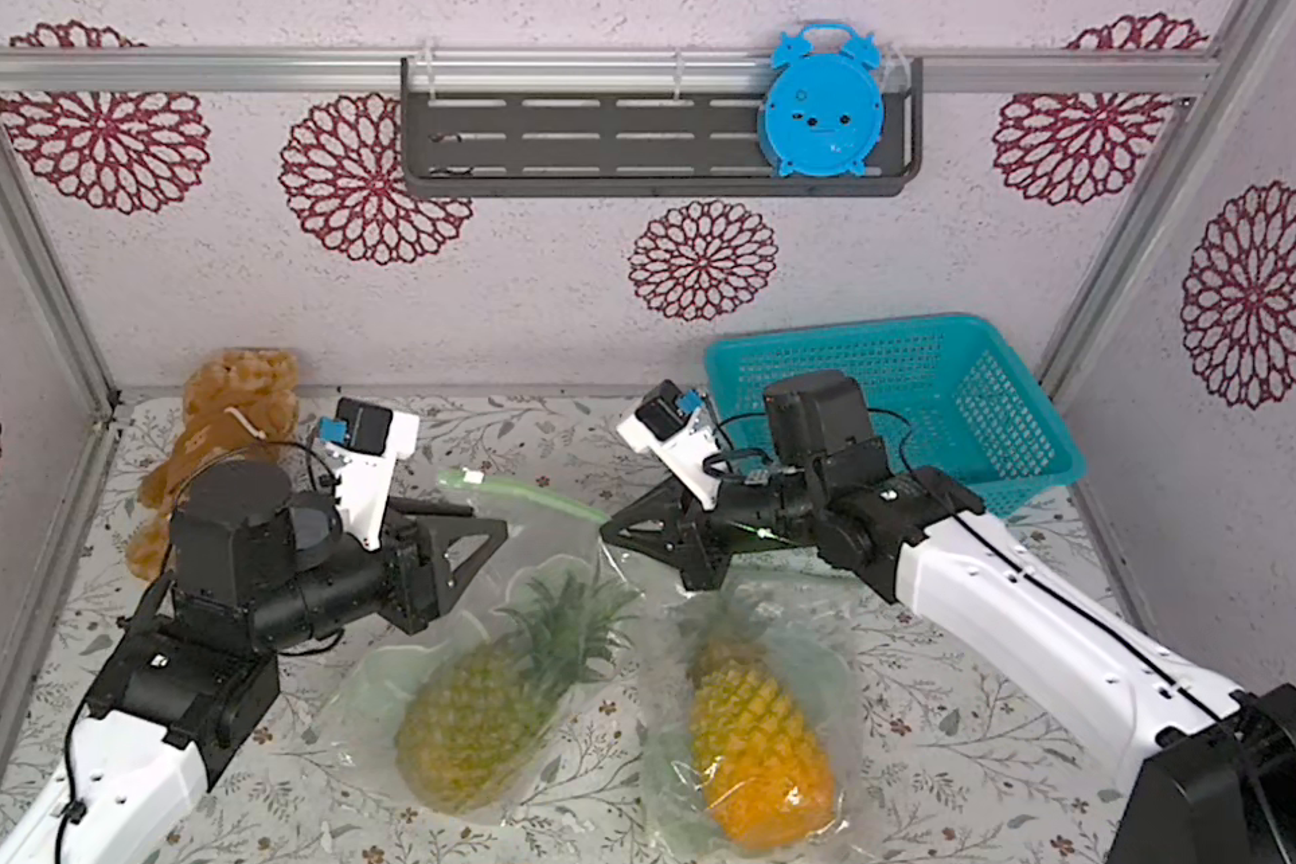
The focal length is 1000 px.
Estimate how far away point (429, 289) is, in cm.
116.3
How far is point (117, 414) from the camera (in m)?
1.260
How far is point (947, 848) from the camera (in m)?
0.884
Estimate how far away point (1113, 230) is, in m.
1.095
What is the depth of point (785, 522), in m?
0.715
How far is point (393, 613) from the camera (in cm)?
65.4
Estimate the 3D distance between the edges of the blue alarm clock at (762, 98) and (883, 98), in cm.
10.8
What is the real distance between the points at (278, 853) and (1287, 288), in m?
1.034
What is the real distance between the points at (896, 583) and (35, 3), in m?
0.890
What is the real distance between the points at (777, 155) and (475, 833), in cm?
66.6
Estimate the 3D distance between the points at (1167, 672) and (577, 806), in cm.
53.2
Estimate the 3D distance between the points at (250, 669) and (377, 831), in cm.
39.1
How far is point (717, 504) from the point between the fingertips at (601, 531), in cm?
11.0
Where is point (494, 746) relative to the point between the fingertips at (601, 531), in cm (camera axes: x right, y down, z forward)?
-8.7, 17.8, 2.0
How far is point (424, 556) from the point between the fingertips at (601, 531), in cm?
20.3
